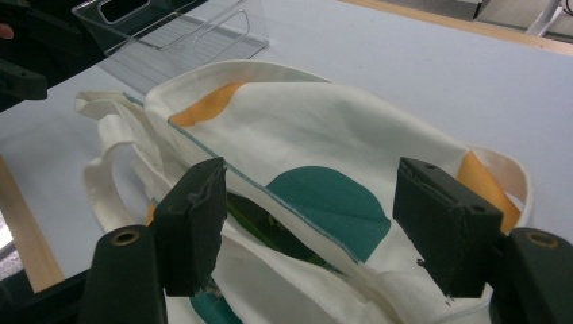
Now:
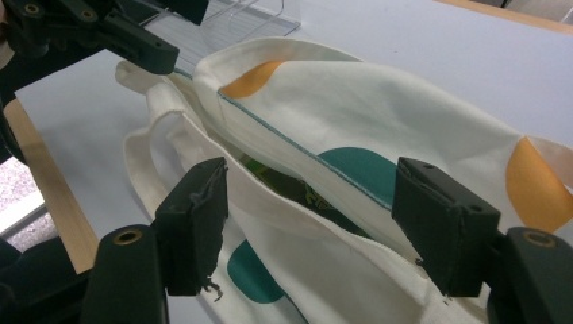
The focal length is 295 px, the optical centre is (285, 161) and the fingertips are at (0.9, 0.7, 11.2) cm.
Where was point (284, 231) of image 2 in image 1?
[241, 258]
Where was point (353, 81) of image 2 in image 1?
[309, 101]
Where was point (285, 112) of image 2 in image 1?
[247, 134]
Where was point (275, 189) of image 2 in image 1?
[237, 210]
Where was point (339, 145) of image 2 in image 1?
[300, 164]
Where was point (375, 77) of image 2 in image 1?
[329, 97]
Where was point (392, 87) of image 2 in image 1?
[346, 105]
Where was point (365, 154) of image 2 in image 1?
[325, 172]
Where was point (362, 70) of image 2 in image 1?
[318, 90]
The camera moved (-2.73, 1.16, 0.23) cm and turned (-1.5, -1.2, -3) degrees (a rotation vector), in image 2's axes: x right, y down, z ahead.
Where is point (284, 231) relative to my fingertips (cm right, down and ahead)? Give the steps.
Match in image 1: (241, 258)
Lens distortion: small
With the camera's turn undone = (241, 258) rotated by (1.5, 1.2, 3) degrees = (243, 247)
Parallax in x = 243 − 284 = -41 px
Pixels from centre = 243 − 285 = -42 px
Depth = (focal length × move right − pixels from centre × move ahead) ÷ parallax = (295 × (-2.73) − (-42) × 0.23) ÷ (-41) = (-805.35 − (-9.66)) ÷ (-41) = -795.69 ÷ (-41) = 19.4 cm
Right of the camera = (x − centre x) × depth ÷ focal length = (284 − 285) × 19.4 ÷ 295 = -0.1 cm
Down from the camera = (y − centre y) × depth ÷ focal length = (231 − 161) × 19.4 ÷ 295 = 4.6 cm
From the fingertips = (right, down, depth) − fingertips = (-0.1, 4.6, 19.4) − (0.9, 0.7, 11.2) = (-1.0, 3.9, 8.2) cm
Is that point where the fingertips would close? no
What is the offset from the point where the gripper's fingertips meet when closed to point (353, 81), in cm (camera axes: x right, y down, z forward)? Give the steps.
Match in image 1: (309, 101)
Lens distortion: small
With the camera's turn undone = (309, 101) rotated by (1.5, 1.2, 3) degrees = (319, 94)
Parallax in x = 319 − 353 = -34 px
Pixels from centre = 319 − 285 = 34 px
Depth = (focal length × move right − pixels from centre × move ahead) ÷ parallax = (295 × (-2.73) − 34 × 0.23) ÷ (-34) = (-805.35 − 7.82) ÷ (-34) = -813.17 ÷ (-34) = 23.9 cm
Right of the camera = (x − centre x) × depth ÷ focal length = (353 − 285) × 23.9 ÷ 295 = 5.5 cm
Down from the camera = (y − centre y) × depth ÷ focal length = (81 − 161) × 23.9 ÷ 295 = -6.5 cm
From the fingertips = (right, down, depth) − fingertips = (5.5, -6.5, 23.9) − (0.9, 0.7, 11.2) = (4.6, -7.2, 12.7) cm
Is that point where the fingertips would close? no
